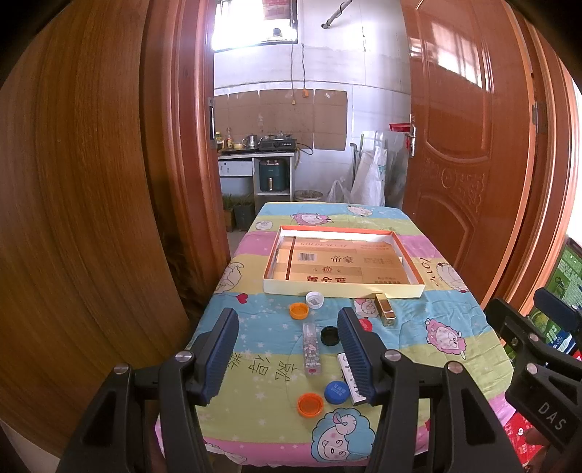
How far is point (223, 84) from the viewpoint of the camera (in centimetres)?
180.3

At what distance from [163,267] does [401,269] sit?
1.472 ft

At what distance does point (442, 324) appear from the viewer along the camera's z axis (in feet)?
1.00

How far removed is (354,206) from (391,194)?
116.8cm

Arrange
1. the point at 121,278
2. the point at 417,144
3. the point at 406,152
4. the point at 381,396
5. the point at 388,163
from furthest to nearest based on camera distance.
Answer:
1. the point at 388,163
2. the point at 406,152
3. the point at 417,144
4. the point at 121,278
5. the point at 381,396

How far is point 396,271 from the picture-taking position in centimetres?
43.9

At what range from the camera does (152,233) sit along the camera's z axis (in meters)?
0.24

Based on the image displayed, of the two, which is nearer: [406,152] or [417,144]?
[417,144]

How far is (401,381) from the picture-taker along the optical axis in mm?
60

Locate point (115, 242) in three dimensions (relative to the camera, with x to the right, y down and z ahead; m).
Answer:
(-0.178, -0.012, 0.178)

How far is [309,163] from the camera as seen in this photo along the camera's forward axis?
2152 millimetres

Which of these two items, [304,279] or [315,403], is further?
[304,279]

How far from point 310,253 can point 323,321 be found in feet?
0.61

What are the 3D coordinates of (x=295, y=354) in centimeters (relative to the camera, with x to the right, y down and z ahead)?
(0.9, 13.8, 28.6)

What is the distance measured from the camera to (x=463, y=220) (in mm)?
668

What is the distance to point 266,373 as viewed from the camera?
258 millimetres

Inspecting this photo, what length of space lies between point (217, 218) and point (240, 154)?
153.2 cm

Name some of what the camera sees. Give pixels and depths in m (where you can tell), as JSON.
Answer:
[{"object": "clear lighter", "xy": [312, 348]}, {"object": "table", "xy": [469, 349], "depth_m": 0.249}]
